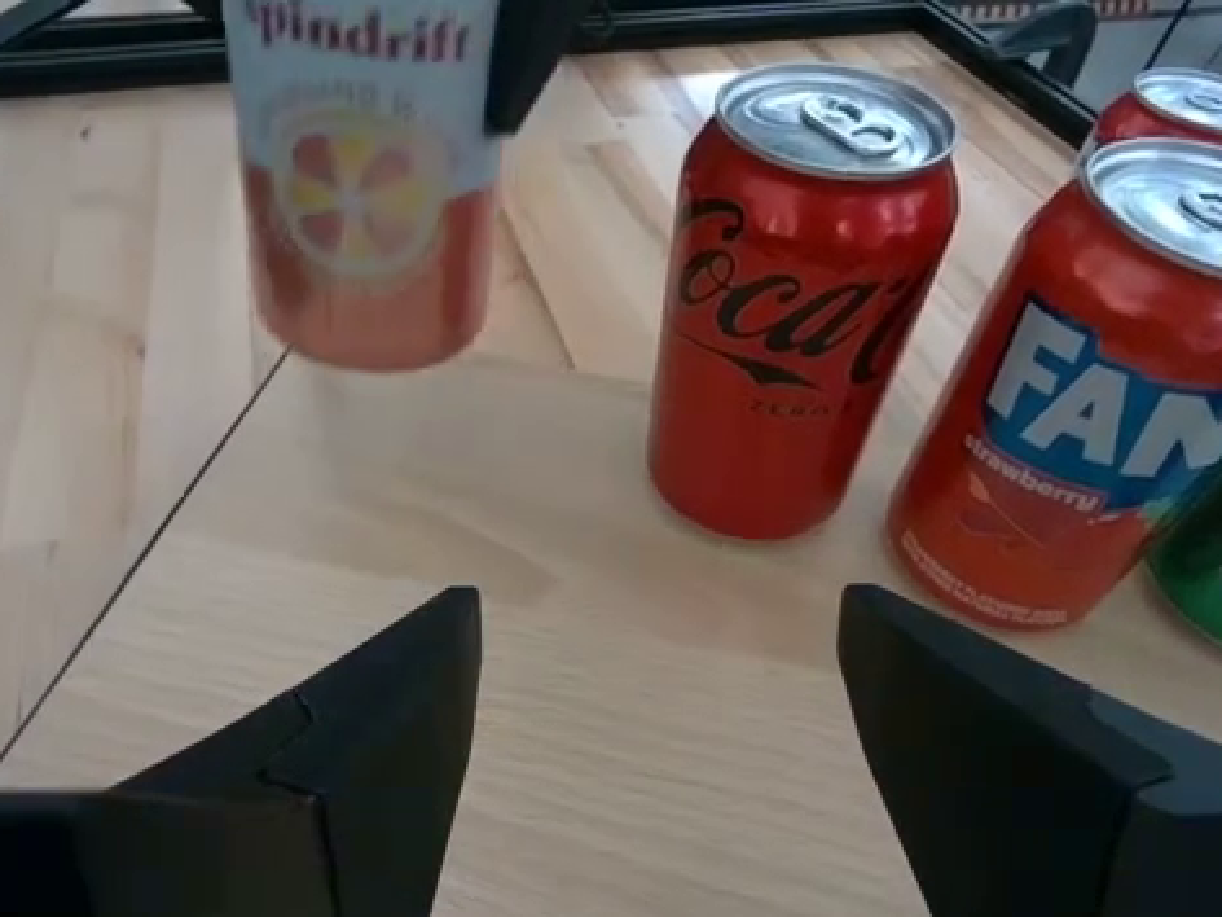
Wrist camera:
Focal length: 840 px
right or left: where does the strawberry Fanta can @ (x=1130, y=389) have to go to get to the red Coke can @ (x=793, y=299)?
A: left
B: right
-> A: left
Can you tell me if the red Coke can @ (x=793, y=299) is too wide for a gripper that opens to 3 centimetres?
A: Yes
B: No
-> A: Yes
